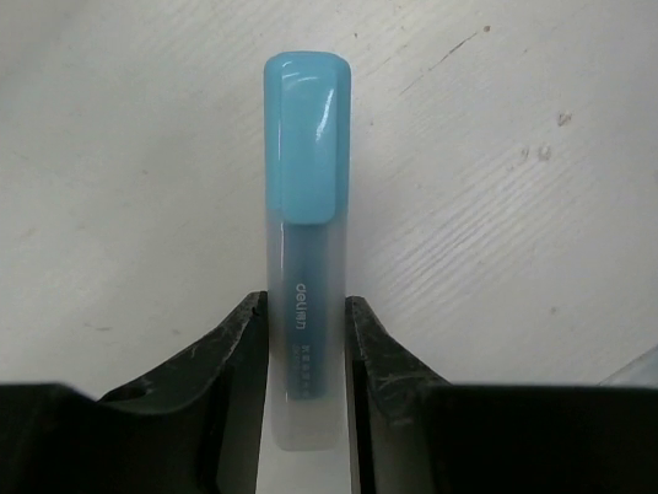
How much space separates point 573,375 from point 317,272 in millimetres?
145

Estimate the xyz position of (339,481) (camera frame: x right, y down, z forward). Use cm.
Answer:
(0.5, 11.0, 22.5)

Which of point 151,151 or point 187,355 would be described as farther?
point 151,151

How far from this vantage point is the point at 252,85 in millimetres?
200

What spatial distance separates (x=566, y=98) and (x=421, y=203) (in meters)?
0.071

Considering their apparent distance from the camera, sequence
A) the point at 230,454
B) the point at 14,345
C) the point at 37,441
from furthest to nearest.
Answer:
the point at 14,345 > the point at 230,454 > the point at 37,441

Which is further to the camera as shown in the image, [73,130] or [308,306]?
[73,130]

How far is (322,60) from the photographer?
0.123 m

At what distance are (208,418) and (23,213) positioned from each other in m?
0.190

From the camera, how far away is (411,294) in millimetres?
210

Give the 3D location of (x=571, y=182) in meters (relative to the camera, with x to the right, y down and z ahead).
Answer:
(0.101, -0.027, 0.200)

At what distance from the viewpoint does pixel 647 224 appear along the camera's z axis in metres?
0.201

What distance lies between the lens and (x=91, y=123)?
20.5cm

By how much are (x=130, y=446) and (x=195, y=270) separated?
16.9 centimetres

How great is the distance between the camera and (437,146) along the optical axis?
20.0 centimetres

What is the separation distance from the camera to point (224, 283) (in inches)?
8.38

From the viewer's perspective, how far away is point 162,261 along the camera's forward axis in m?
0.213

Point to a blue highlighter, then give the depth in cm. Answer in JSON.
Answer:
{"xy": [307, 200], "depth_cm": 12.8}
